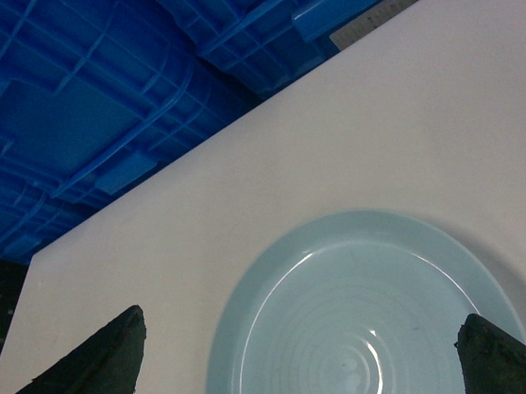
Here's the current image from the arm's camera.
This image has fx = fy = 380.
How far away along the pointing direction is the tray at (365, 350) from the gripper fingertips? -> About 6.9 centimetres, forward only.
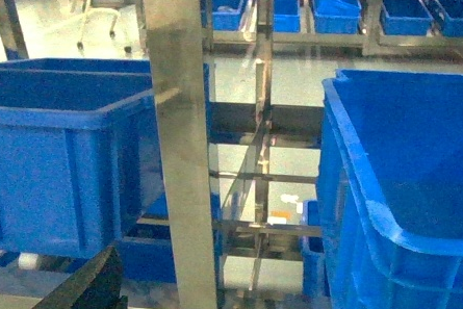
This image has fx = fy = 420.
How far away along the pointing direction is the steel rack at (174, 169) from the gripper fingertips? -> About 21.0 centimetres, forward only.
